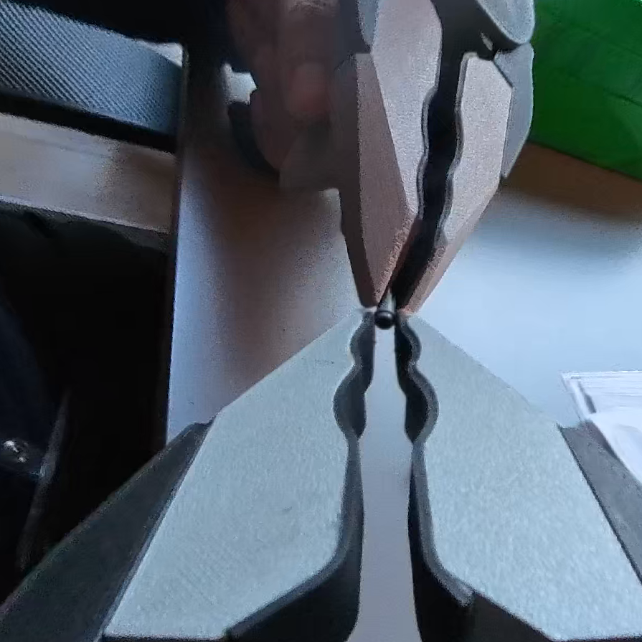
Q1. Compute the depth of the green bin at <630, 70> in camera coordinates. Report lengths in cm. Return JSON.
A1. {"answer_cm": 33.7}

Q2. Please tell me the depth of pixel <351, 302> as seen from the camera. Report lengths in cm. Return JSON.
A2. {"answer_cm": 25.1}

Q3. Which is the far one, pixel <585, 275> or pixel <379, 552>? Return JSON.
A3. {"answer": "pixel <585, 275>"}

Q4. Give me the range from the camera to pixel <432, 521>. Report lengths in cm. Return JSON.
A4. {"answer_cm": 7.5}

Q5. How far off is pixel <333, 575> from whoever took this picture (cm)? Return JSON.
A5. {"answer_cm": 6.9}

